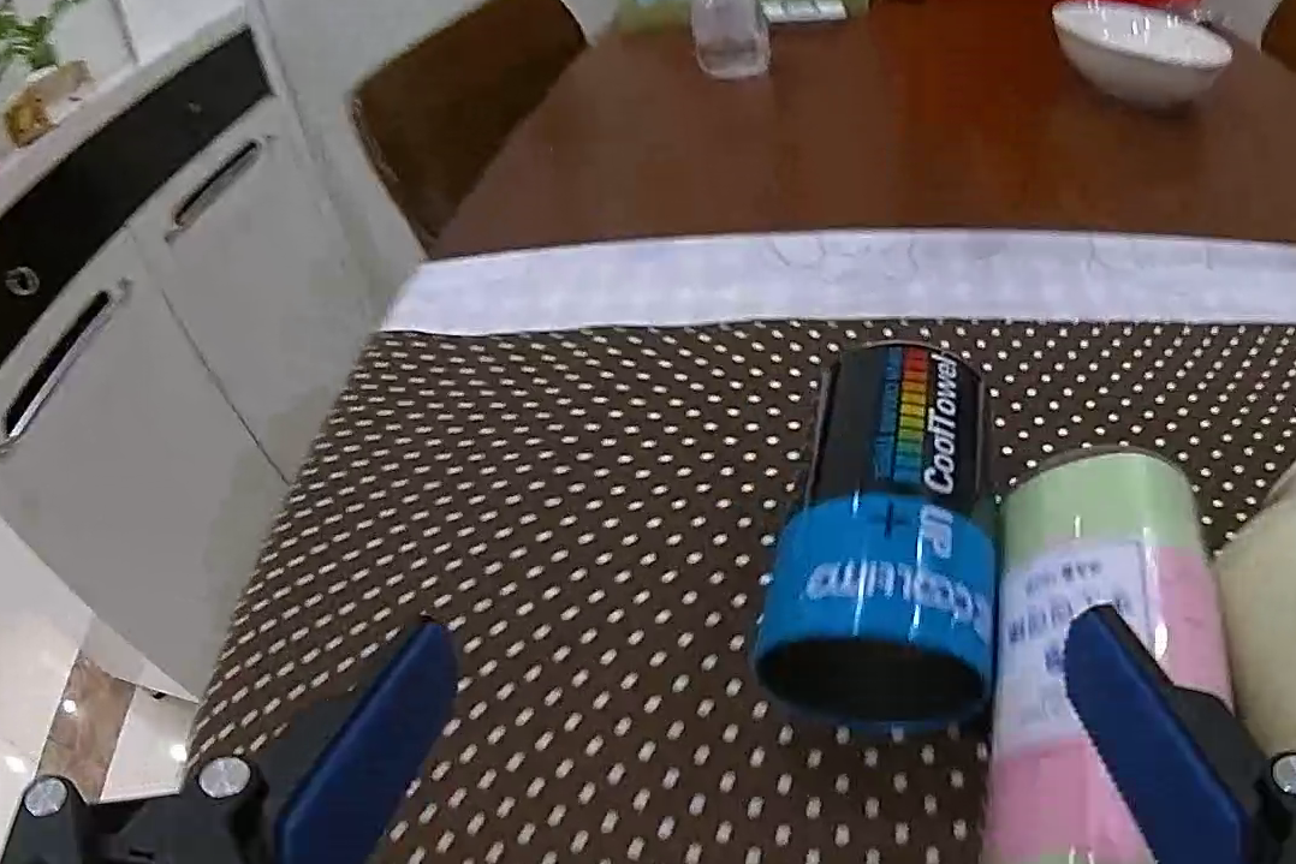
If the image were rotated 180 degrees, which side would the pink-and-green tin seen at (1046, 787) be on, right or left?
Left
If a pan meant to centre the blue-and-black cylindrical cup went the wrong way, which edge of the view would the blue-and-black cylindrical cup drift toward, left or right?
Right
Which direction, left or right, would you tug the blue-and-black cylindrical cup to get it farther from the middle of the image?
Right
